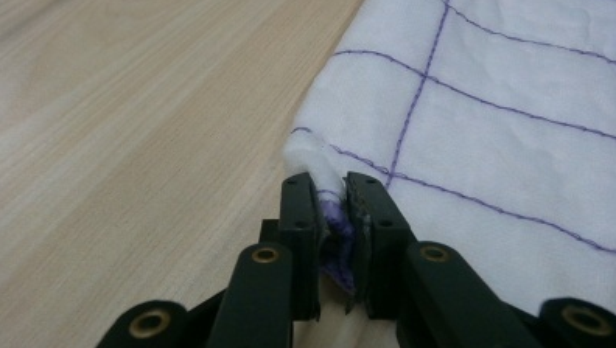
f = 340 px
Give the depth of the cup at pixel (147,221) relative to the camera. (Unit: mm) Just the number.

Cup not found.

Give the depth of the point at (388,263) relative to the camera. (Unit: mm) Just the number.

75

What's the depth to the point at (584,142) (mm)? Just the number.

136

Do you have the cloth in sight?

Yes.

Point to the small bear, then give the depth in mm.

No small bear in this image.

